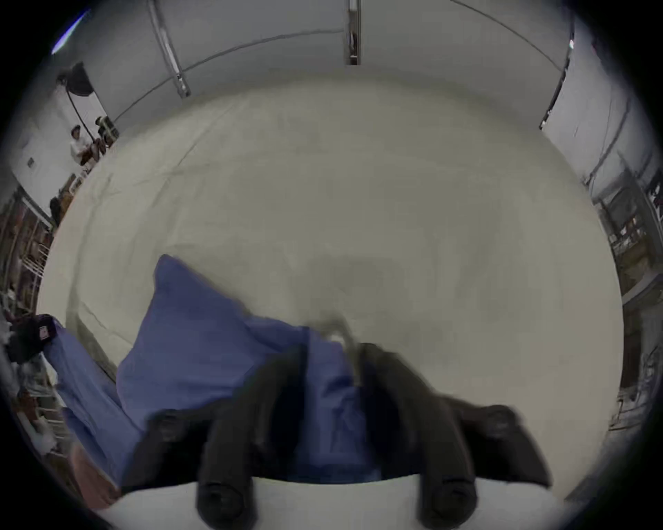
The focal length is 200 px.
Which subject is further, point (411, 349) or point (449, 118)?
point (449, 118)

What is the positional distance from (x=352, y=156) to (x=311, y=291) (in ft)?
0.439

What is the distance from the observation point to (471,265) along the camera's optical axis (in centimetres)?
12.4

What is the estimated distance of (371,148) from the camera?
0.175m

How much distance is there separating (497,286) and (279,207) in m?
0.184

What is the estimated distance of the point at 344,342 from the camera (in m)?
0.109

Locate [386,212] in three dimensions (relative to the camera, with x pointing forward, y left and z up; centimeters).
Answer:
(14.3, -4.2, 4.1)

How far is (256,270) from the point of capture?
0.129 meters

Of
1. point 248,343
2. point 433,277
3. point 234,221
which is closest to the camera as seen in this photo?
point 248,343

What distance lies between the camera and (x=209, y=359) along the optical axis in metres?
0.096

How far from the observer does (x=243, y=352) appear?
0.098 metres

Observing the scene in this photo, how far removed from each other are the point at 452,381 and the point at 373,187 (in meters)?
0.157

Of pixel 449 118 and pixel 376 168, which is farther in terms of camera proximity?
pixel 449 118

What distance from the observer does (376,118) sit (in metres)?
0.204

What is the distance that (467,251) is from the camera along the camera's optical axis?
12.8 cm

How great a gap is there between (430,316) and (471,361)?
45mm

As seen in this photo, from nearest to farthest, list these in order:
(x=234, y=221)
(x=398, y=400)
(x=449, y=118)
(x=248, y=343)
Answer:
(x=398, y=400), (x=248, y=343), (x=234, y=221), (x=449, y=118)

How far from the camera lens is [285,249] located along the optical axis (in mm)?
134

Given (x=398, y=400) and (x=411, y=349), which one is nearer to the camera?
(x=398, y=400)

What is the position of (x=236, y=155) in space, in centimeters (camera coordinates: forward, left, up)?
(18.4, 10.8, 12.5)

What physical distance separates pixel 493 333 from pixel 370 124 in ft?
0.816

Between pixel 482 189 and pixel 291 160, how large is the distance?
19.7 centimetres

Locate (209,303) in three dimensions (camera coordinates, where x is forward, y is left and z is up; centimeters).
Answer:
(10.8, 7.8, -2.4)
